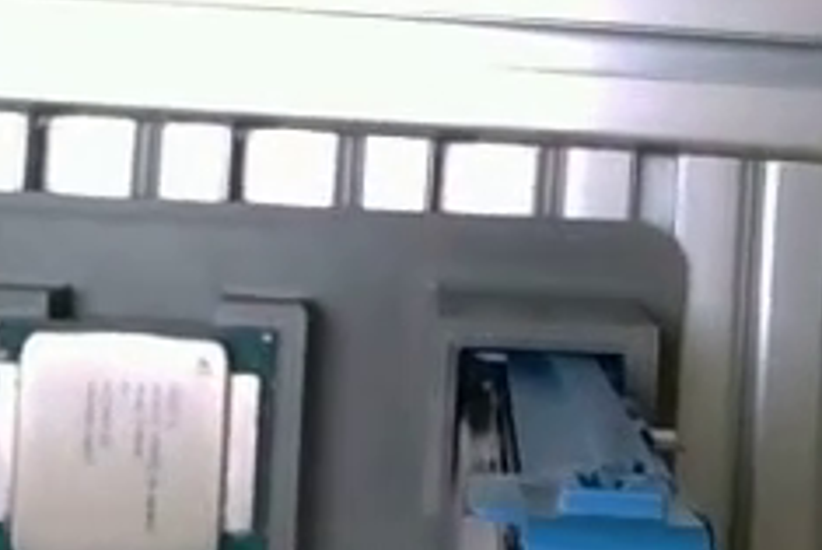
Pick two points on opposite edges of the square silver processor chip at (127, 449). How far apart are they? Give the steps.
True size: about 3.8 cm
Edges: (17, 444), (226, 455)
Size in the image = sqrt((226 - 17)^2 + (455 - 444)^2) = 209 px
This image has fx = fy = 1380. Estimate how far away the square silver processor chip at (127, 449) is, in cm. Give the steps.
Depth = focal length * true size / size in the image = 1380 * 3.8 / 209 = 25.1 cm
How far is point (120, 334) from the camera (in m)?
0.250
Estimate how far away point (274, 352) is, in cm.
25.4
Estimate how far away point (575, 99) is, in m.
0.275
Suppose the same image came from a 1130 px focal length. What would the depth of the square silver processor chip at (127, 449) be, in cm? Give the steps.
Depth = focal length * true size / size in the image = 1130 * 3.8 / 209 = 20.5 cm
